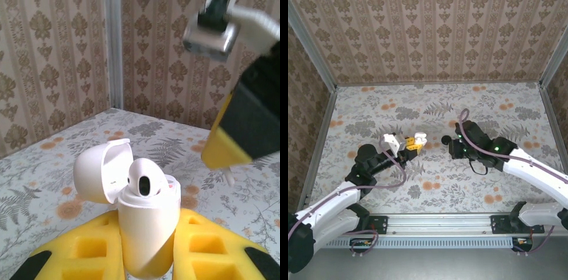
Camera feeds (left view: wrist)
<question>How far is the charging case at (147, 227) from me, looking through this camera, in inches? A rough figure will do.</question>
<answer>approx. 3 in</answer>
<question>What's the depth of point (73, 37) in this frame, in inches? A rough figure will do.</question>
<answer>approx. 28 in</answer>
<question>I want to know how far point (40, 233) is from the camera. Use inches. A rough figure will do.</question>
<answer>approx. 15 in</answer>
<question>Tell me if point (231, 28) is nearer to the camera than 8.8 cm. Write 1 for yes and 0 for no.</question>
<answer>0</answer>
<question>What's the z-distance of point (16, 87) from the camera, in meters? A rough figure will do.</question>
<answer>approx. 0.59 m</answer>
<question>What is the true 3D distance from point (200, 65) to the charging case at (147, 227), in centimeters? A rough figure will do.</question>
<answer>approx. 73 cm</answer>
